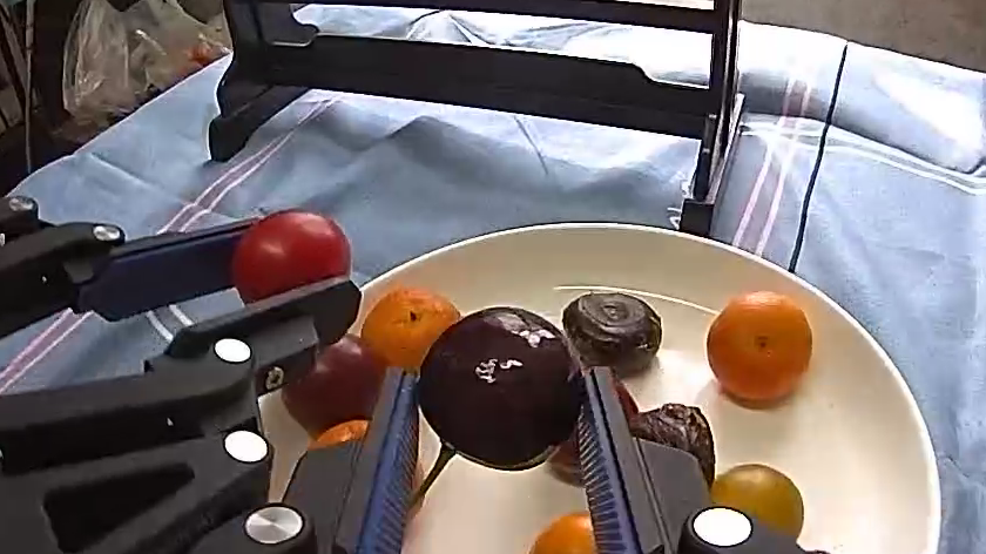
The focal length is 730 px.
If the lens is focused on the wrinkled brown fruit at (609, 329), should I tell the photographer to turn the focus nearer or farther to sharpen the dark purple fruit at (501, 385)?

Nearer

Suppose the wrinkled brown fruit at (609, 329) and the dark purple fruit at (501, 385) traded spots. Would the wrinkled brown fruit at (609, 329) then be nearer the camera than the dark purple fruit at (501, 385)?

Yes

